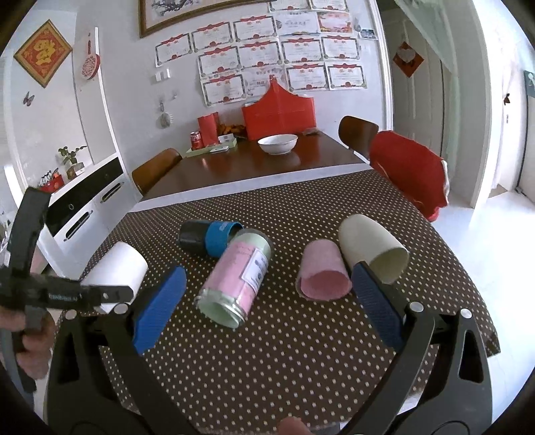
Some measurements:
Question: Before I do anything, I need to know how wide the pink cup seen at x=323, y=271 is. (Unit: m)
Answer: 0.064

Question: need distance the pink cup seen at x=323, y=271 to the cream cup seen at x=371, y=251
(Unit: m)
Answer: 0.065

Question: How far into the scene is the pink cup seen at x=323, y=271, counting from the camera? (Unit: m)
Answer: 0.233

